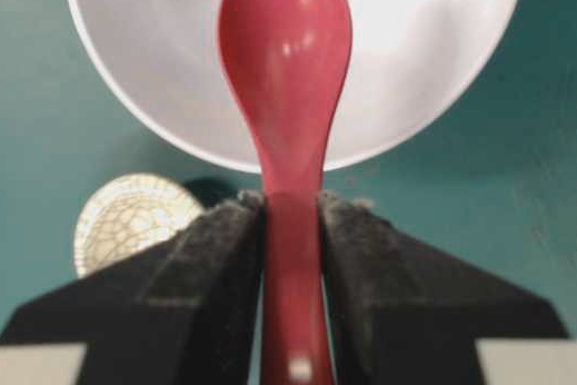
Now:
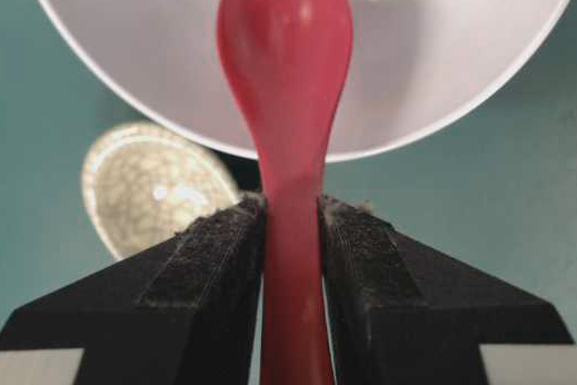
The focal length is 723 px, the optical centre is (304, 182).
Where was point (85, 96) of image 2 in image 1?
[92, 174]
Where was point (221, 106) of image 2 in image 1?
[214, 130]
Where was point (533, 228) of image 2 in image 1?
hidden
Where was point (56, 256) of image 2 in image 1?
hidden
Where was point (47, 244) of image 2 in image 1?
hidden
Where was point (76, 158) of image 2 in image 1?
[71, 236]
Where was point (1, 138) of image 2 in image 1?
[7, 214]
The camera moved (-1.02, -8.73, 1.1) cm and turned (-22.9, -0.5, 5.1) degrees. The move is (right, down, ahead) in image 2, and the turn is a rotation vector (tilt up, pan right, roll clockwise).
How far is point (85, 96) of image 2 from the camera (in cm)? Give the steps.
Same point in image 1: (92, 174)
Lens distortion: small
Corrected for the turn = (92, 174) rotated by (22.9, 0.5, -5.1) degrees = (68, -111)
Parallax in y = -111 - 96 = -207 px
Pixels from centre = -111 - 182 = -293 px
Depth = (focal length * move down - pixels from centre * move ahead) / parallax = (723 * (-8.73) - (-293) * 1.1) / (-207) = (-6311.79 - (-322.3)) / (-207) = -5989.49 / (-207) = 28.9 cm
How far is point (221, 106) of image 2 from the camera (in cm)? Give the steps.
Same point in image 1: (214, 130)
Lens distortion: small
Corrected for the turn = (214, 130) rotated by (22.9, 0.5, -5.1) degrees = (192, -176)
Parallax in y = -176 - 106 = -282 px
Pixels from centre = -176 - 182 = -358 px
Depth = (focal length * move down - pixels from centre * move ahead) / parallax = (723 * (-8.73) - (-358) * 1.1) / (-282) = (-6311.79 - (-393.8)) / (-282) = -5917.99 / (-282) = 21.0 cm
